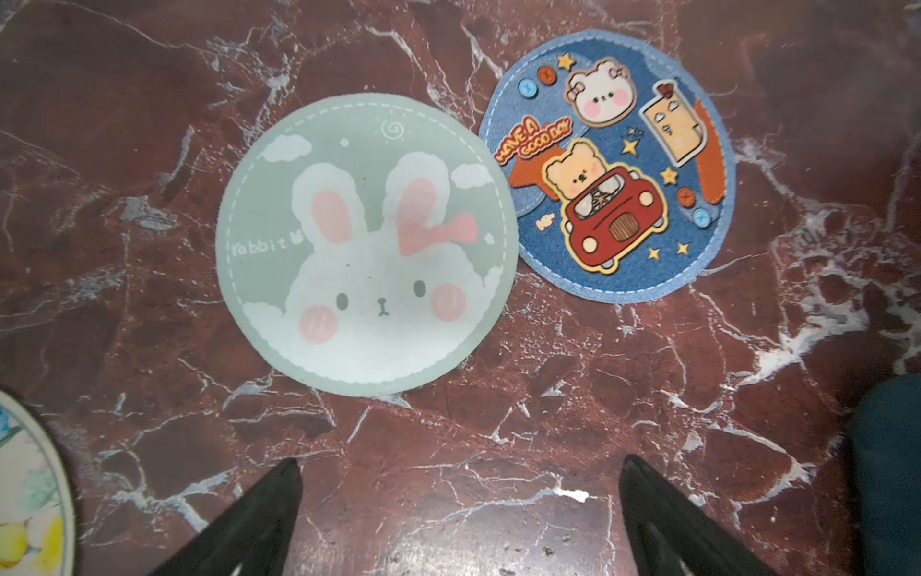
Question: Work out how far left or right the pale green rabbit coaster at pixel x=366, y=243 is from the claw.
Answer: It's 57 millimeters to the left.

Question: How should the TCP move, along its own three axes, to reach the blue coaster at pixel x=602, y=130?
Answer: You'd move 99 millimeters to the right, 77 millimeters up and 182 millimeters forward.

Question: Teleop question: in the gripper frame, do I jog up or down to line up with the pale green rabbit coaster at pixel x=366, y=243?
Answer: The gripper should go up.

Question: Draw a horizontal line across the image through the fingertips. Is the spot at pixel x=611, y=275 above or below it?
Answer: In the image, the spot at pixel x=611, y=275 is above the fingertips.

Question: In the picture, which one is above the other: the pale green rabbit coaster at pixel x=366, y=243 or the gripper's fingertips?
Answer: The pale green rabbit coaster at pixel x=366, y=243 appears above the gripper's fingertips in the picture.

